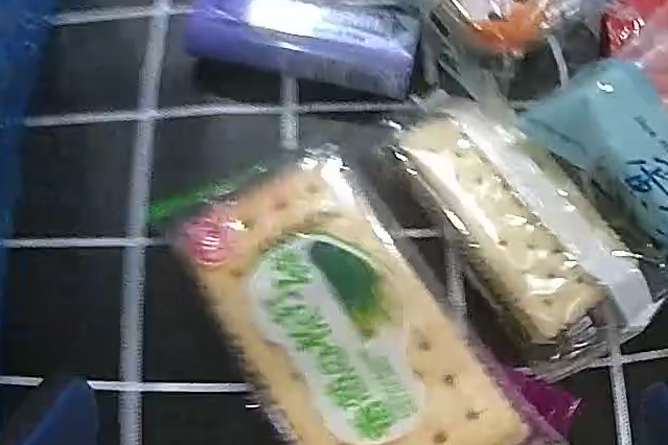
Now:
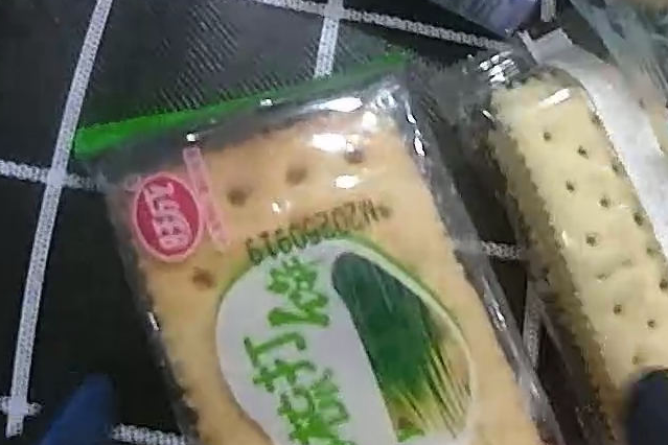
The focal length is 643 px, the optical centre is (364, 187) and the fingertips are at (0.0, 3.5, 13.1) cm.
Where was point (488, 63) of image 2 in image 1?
[390, 120]
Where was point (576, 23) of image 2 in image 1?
[447, 80]
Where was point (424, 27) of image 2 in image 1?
[349, 105]
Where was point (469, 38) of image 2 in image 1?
[378, 105]
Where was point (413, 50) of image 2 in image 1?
[344, 121]
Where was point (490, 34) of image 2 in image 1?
[392, 100]
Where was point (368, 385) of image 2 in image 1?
[339, 312]
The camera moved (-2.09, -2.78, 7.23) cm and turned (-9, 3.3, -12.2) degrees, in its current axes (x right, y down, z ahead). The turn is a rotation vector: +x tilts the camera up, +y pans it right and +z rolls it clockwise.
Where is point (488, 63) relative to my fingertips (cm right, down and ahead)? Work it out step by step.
Match in image 1: (390, 120)
Lens distortion: small
With the camera's turn undone = (390, 120) rotated by (9, -3.3, 12.2) degrees = (378, 20)
Parallax in x = 378 - 488 = -110 px
Pixels from centre = 378 - 364 = 14 px
Depth = (focal length · move right - pixels from centre · move ahead) / parallax = (643 · (-2.09) - 14 · 7.23) / (-110) = (-1343.87 - 101.22) / (-110) = -1445.09 / (-110) = 13.1 cm
Right of the camera = (x - centre x) · depth / focal length = (488 - 364) · 13.1 / 643 = 2.5 cm
Down from the camera = (y - centre y) · depth / focal length = (63 - 187) · 13.1 / 643 = -2.5 cm
From the fingertips = (right, down, depth) - fingertips = (2.5, -2.5, 13.1) - (0.0, 3.5, 13.1) = (2.5, -6.0, 0.0) cm
Would the fingertips close on that exact spot? no
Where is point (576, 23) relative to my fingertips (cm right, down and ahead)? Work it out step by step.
Match in image 1: (447, 80)
Lens distortion: large, but it mostly cancels out here
With the camera's turn undone = (447, 80) rotated by (9, -3.3, 12.2) degrees = (444, -9)
Parallax in x = 444 - 576 = -132 px
Pixels from centre = 444 - 364 = 80 px
Depth = (focal length · move right - pixels from centre · move ahead) / parallax = (643 · (-2.09) - 80 · 7.23) / (-132) = (-1343.87 - 578.4) / (-132) = -1922.27 / (-132) = 14.6 cm
Right of the camera ≈ 5.1 cm
Down from the camera ≈ -3.9 cm
From the fingertips = (right, down, depth) - fingertips = (5.1, -3.9, 14.6) - (0.0, 3.5, 13.1) = (5.1, -7.4, 1.5) cm
Would the fingertips close on that exact spot? no
